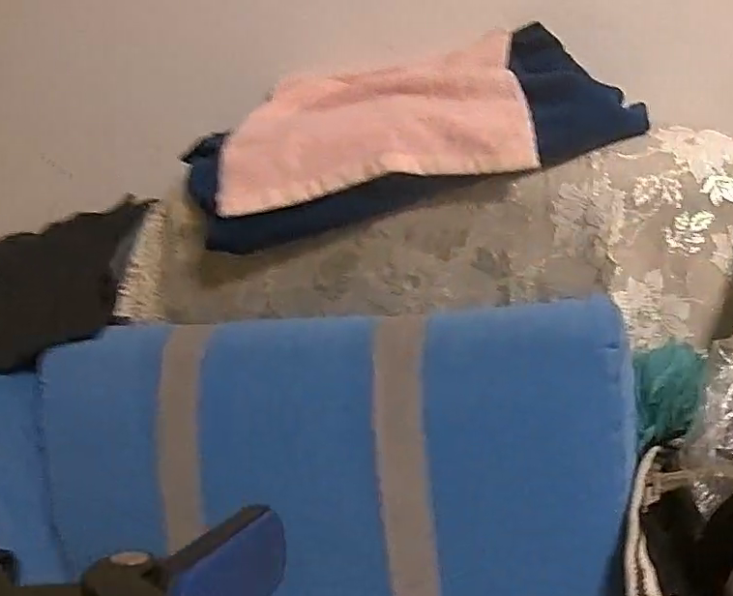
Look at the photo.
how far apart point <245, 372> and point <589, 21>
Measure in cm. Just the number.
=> 54.2
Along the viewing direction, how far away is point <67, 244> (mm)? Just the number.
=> 814
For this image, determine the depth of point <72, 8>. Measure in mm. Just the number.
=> 878
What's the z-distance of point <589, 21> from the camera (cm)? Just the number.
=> 76.8
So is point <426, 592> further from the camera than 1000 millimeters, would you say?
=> Nope.
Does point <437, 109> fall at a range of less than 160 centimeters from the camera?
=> Yep.
